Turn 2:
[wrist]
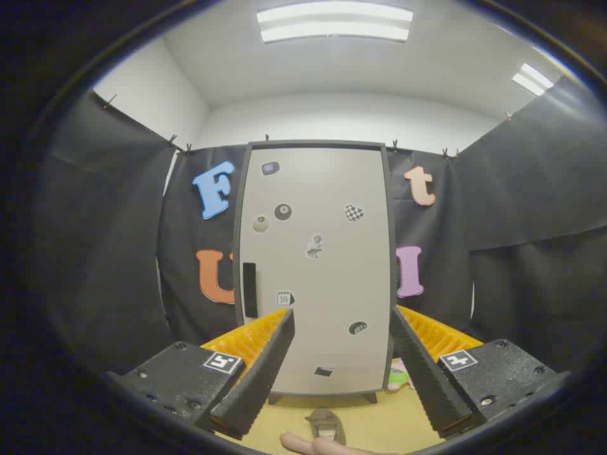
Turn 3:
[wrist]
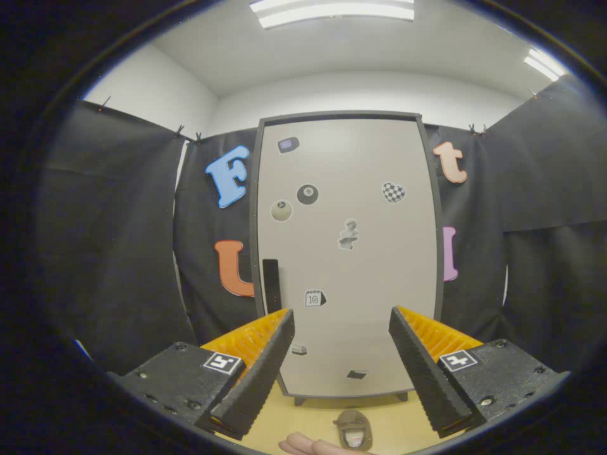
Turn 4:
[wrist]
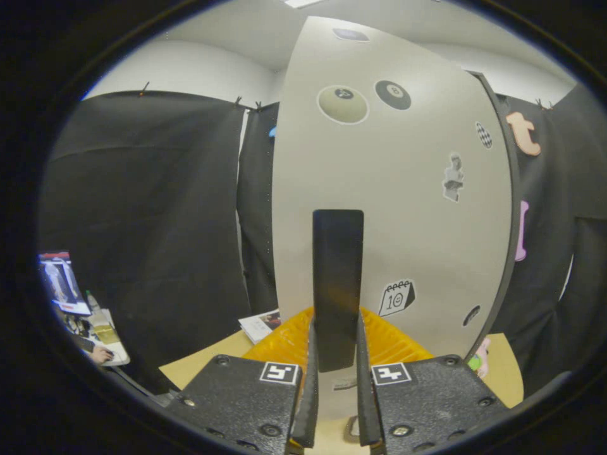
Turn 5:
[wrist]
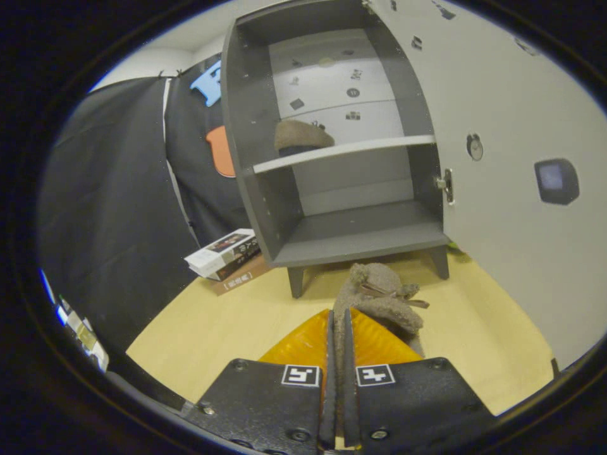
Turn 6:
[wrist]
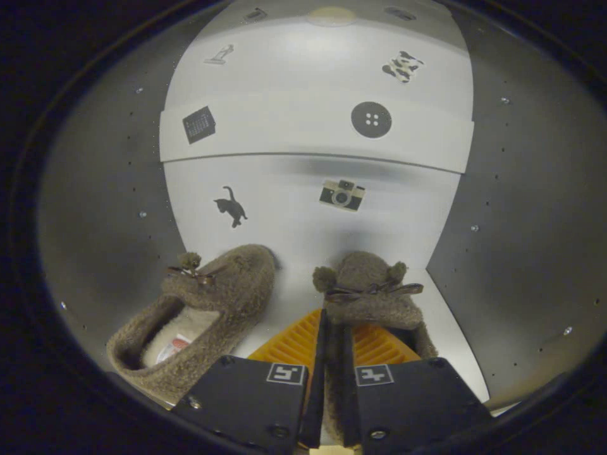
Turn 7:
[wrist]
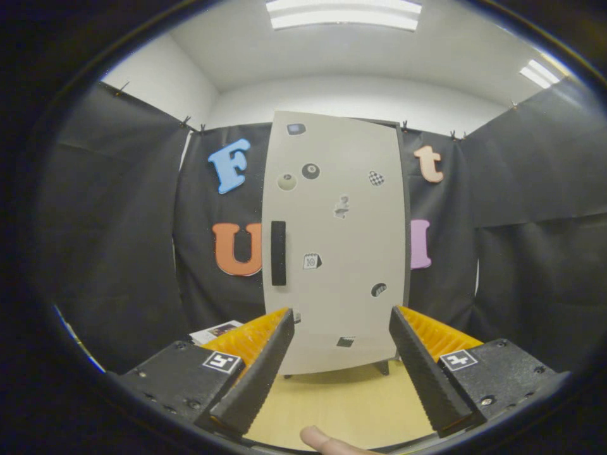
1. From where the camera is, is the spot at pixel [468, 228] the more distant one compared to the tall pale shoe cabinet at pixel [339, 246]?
Yep
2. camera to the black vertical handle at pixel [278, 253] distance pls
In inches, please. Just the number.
17.0
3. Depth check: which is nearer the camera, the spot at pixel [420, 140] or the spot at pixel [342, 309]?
spot at pixel [342, 309]
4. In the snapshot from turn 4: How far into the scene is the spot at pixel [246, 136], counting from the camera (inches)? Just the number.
40.8
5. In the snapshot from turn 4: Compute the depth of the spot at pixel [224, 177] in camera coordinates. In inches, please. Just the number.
38.1
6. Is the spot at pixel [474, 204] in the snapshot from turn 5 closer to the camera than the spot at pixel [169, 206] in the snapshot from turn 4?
Yep
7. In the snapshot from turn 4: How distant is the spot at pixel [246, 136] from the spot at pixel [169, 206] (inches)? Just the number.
23.6
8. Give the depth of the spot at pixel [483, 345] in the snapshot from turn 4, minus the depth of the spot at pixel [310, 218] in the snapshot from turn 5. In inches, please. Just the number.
-14.7
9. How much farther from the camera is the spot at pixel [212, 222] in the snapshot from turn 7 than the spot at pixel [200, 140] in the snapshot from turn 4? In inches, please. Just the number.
8.6
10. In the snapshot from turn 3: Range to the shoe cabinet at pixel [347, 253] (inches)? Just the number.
14.7
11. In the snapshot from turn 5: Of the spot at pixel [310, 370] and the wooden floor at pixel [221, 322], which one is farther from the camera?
wooden floor at pixel [221, 322]
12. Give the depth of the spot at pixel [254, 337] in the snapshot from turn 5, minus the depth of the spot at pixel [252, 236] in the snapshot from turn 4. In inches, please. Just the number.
-25.3
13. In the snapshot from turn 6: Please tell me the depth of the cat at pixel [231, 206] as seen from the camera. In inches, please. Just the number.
8.5
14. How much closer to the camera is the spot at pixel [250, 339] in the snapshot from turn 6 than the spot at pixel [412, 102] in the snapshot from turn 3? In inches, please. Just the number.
42.2
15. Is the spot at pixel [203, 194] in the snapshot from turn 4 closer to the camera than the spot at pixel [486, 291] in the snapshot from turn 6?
Nope
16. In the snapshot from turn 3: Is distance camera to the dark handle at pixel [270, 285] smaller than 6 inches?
Nope
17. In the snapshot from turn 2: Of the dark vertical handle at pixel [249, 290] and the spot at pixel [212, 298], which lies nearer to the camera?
dark vertical handle at pixel [249, 290]
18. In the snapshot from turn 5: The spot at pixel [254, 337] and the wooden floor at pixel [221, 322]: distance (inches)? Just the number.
4.4
